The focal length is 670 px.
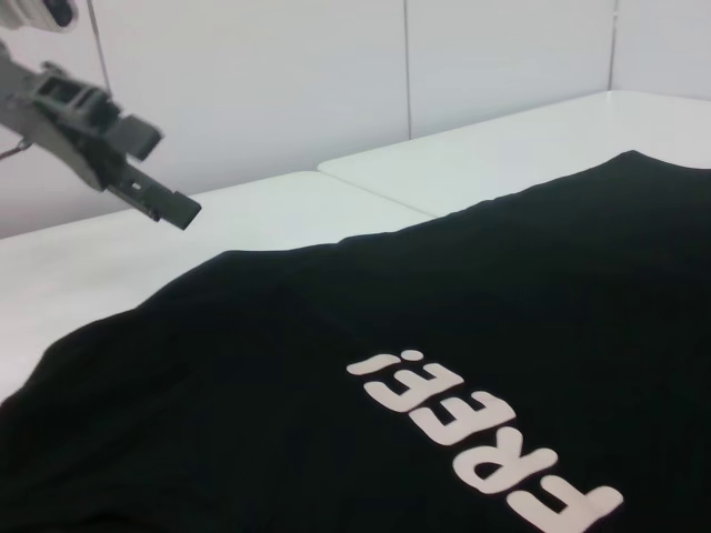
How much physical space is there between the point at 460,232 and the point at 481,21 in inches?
19.02

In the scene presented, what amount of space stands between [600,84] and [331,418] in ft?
3.106

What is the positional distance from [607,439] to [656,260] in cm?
24.2

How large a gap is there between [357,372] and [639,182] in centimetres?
44.5

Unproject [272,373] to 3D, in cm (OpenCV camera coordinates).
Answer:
(-5.6, 6.6, 41.9)

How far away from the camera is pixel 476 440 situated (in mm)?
346

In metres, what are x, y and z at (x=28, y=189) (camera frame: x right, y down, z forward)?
(-0.371, -0.088, 0.755)

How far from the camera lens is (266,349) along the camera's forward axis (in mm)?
447

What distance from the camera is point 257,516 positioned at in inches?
12.05

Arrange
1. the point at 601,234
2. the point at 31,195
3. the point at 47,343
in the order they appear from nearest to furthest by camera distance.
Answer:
the point at 47,343 < the point at 601,234 < the point at 31,195

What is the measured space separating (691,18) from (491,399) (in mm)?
853

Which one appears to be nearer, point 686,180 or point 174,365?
point 174,365

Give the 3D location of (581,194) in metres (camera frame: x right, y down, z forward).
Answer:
(0.224, -0.075, 0.692)

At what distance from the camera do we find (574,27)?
1.057 meters

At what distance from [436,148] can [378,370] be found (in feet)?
1.818

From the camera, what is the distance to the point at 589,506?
298 millimetres

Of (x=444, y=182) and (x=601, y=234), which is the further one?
(x=444, y=182)

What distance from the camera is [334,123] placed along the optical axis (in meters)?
0.914

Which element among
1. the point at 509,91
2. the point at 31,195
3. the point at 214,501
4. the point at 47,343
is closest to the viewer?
the point at 214,501

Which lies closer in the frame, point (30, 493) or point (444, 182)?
point (30, 493)

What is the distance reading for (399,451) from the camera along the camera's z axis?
13.44 inches

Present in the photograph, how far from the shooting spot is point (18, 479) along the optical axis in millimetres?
344

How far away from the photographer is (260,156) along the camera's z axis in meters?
0.877
